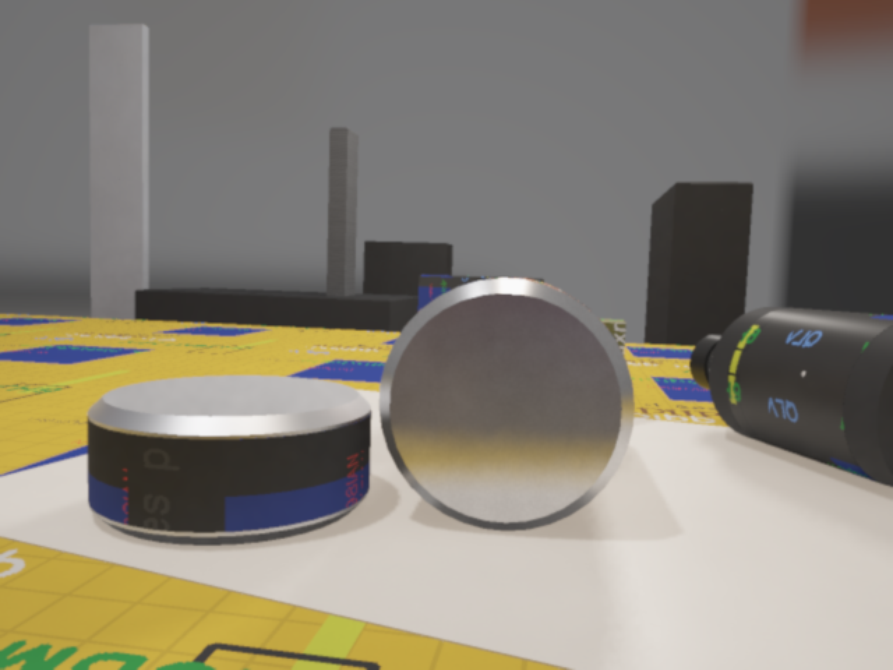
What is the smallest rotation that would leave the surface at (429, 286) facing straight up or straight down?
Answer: 90°.
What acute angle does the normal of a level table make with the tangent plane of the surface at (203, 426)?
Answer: 45°.
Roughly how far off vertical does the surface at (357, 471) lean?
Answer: 0°.
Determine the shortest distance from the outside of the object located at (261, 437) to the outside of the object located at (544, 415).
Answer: 0.006 meters.
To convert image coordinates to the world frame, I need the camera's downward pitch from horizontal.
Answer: 5°.
